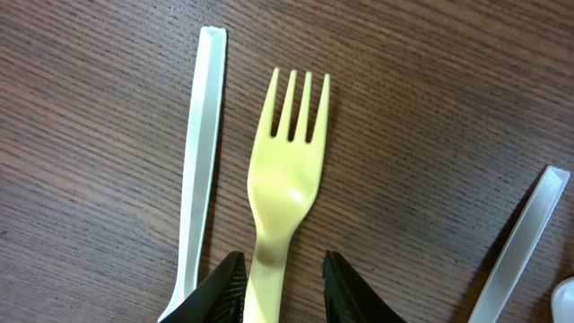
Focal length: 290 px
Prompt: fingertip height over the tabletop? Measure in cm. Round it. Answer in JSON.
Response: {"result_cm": 2}

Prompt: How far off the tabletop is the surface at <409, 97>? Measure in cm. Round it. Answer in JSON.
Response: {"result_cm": 0}

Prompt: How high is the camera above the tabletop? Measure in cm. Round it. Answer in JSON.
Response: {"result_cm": 11}

